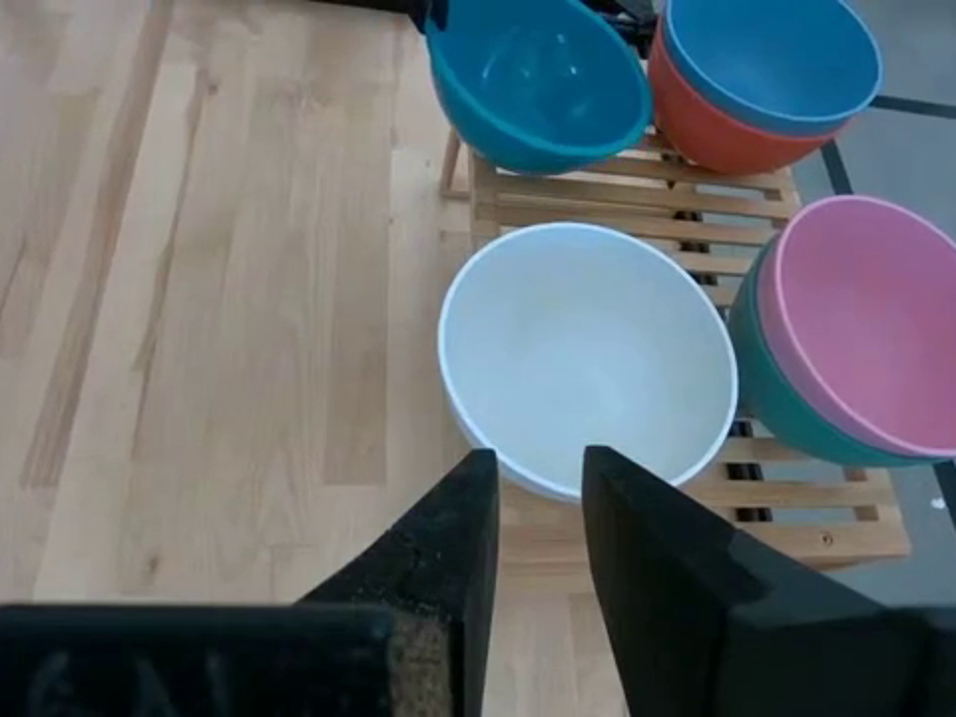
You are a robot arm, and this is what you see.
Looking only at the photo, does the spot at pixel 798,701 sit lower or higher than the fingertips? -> lower
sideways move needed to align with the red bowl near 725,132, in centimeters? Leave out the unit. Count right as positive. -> +14.7
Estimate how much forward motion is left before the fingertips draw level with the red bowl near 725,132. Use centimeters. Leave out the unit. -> 34.4
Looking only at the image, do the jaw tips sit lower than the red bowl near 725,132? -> yes
